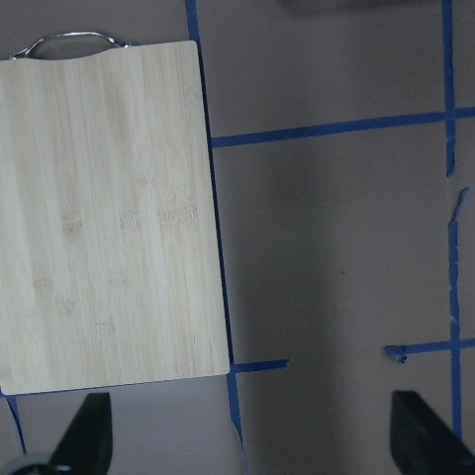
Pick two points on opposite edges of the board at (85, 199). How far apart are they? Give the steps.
True size ~ 32.7 cm
Edge pixels: (70, 59), (106, 385)
Size in the image = sqrt((106 - 70)**2 + (385 - 59)**2) = 328 px
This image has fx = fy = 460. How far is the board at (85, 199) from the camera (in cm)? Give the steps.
Depth = focal length * true size / size in the image = 460 * 32.7 / 328 = 45.9 cm
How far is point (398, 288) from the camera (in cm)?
47.7
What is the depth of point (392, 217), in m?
0.464
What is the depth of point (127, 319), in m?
0.470
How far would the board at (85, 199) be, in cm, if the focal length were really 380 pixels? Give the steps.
Depth = focal length * true size / size in the image = 380 * 32.7 / 328 = 37.9 cm
